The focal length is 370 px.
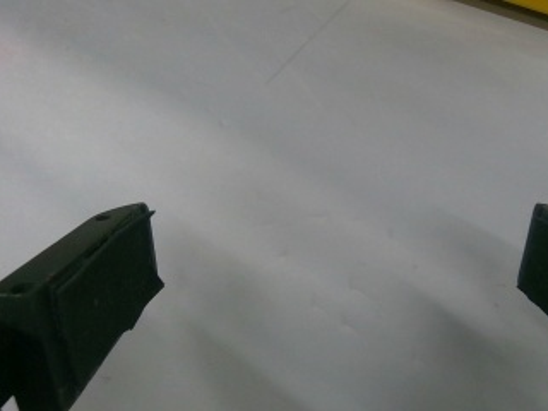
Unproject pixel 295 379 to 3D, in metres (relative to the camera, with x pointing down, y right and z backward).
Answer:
(0.047, 0.006, -0.100)

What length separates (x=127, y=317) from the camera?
0.080 meters

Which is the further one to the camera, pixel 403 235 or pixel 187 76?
pixel 187 76

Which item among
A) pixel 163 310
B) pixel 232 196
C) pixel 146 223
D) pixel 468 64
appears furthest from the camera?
pixel 468 64

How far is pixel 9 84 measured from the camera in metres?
0.166

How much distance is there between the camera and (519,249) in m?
0.116

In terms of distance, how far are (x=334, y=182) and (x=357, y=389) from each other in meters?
0.068

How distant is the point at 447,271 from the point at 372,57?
0.106 m

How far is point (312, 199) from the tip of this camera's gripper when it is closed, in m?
0.021

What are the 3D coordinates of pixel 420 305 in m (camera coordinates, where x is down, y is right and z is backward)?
(0.030, 0.044, -0.108)

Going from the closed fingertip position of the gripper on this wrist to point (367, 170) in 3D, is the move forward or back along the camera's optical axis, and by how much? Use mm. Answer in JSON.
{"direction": "forward", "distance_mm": 24}

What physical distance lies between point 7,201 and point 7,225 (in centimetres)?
1.0

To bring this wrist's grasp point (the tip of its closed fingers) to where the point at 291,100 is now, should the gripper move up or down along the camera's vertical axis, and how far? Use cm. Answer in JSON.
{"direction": "up", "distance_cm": 5.1}

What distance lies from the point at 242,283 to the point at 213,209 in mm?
29

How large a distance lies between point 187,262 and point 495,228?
0.102m

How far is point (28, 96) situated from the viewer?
0.161 m

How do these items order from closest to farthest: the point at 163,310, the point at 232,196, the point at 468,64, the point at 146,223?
the point at 146,223, the point at 163,310, the point at 232,196, the point at 468,64

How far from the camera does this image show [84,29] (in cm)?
18.5

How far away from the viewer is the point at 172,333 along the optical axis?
0.108 m

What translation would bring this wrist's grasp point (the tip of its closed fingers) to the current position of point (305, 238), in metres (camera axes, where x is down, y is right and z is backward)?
(0.004, -0.008, -0.011)

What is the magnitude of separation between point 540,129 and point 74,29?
21.4 centimetres

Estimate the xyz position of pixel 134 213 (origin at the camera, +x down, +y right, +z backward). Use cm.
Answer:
(0.2, -3.0, -8.4)

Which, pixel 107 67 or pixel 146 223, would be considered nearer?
pixel 146 223

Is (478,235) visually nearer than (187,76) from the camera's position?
Yes

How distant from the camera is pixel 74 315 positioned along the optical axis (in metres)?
0.064

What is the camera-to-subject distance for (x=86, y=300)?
6.7 centimetres

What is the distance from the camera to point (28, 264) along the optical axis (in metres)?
0.066
